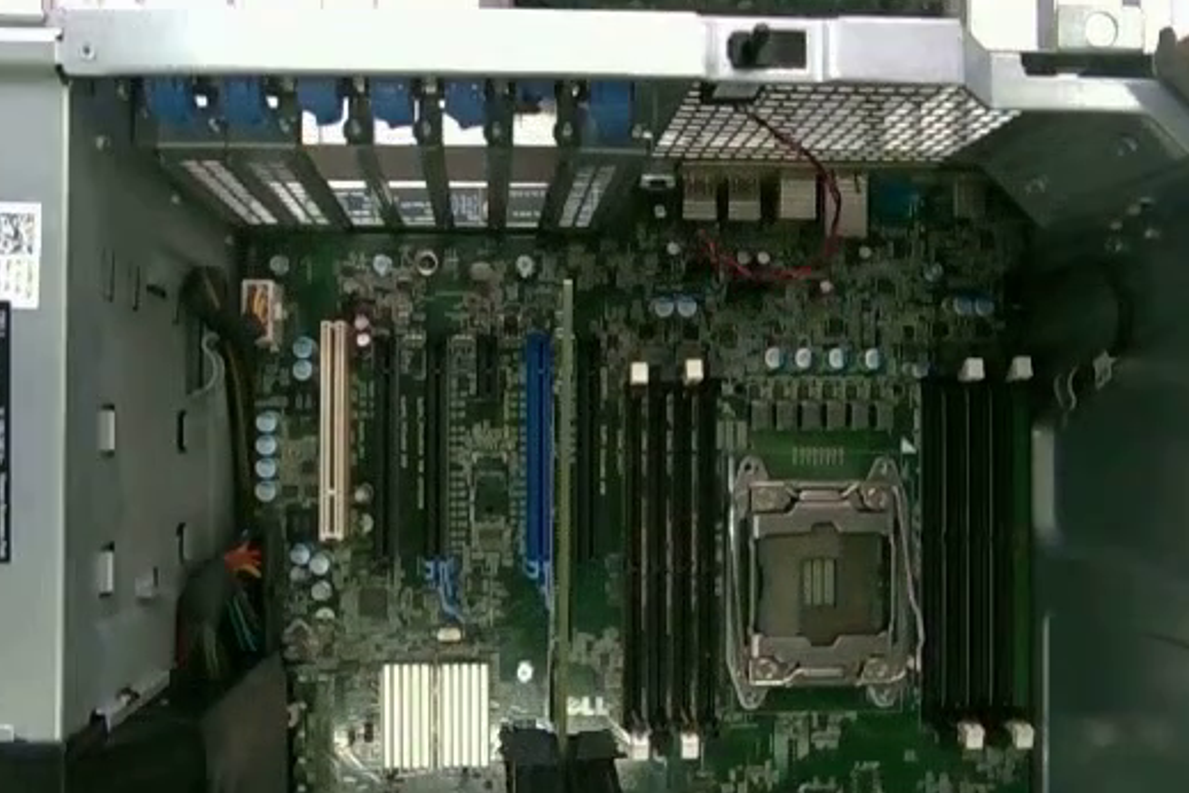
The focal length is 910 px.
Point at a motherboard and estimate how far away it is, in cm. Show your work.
Position in the image: (663, 480)
Opposite edges: (277, 541), (1023, 531)
Size in the image = √((1023 - 277)² + (541 - 531)²) = 746 px
Real size ≈ 30.7 cm
Distance = focal length · real size / size in the image = 910 · 30.7 / 746 = 37.4 cm
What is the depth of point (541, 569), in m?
0.357
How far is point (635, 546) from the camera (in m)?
0.367
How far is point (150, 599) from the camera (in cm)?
27.7
